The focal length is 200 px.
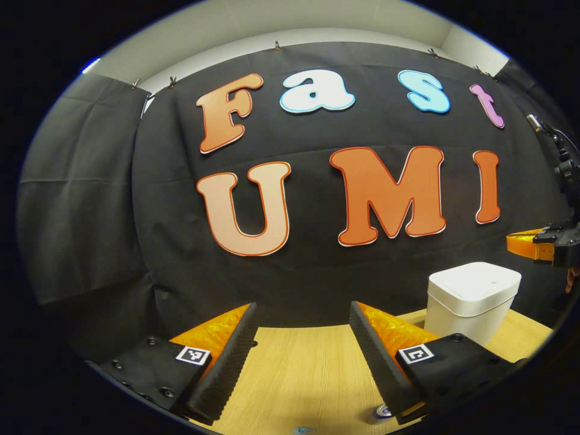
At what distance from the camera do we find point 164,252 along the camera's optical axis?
0.548 meters

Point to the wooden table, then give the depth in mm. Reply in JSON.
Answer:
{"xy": [303, 368], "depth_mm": 337}

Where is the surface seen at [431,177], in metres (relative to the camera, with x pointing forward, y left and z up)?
(0.422, -0.387, 0.128)

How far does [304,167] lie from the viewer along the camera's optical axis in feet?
1.587

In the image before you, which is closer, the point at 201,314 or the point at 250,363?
the point at 250,363

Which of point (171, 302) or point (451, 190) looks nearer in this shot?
point (451, 190)

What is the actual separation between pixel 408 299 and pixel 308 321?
0.335m

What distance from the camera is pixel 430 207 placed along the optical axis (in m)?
0.432

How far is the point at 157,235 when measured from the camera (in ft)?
1.789

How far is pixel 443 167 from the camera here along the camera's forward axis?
1.349 ft

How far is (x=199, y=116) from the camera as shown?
54.4 cm

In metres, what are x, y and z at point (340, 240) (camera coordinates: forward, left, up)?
(0.483, -0.130, -0.068)

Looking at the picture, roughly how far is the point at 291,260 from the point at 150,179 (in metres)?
0.575

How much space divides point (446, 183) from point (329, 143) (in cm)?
36.5

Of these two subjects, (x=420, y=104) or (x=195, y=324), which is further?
(x=195, y=324)

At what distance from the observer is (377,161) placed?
1.453 ft

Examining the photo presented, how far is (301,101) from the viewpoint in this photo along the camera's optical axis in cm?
46.4

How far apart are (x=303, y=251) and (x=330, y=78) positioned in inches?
23.50

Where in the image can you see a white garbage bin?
(470, 297)
